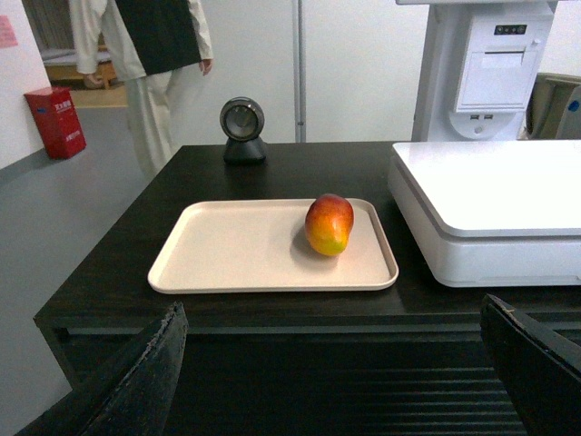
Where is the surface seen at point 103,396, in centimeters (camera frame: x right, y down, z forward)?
(-3.7, 3.3, 6.9)

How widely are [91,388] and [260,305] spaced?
343 millimetres

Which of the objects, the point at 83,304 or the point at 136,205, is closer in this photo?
the point at 83,304

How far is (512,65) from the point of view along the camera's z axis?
58.3cm

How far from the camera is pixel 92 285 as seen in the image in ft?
1.455

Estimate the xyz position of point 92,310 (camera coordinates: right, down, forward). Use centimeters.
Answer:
(-23.1, 9.5, 40.7)

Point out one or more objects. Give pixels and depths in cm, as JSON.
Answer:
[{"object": "beige tray", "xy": [228, 263], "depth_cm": 47.3}, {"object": "dark red mango", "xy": [329, 224], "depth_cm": 45.4}]

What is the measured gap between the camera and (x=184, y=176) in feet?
2.382

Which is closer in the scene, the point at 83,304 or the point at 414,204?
the point at 83,304

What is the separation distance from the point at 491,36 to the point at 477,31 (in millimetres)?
25

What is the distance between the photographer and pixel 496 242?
377 millimetres

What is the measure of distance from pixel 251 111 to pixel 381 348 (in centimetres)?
53.5

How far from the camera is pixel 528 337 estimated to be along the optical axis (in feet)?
0.267

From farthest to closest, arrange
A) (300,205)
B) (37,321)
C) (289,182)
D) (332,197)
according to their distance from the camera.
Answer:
(289,182) > (300,205) > (332,197) > (37,321)

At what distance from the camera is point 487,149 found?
1.874ft

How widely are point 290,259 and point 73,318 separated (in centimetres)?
25.6

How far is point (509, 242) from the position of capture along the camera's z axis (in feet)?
1.232

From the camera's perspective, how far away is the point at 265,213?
583mm
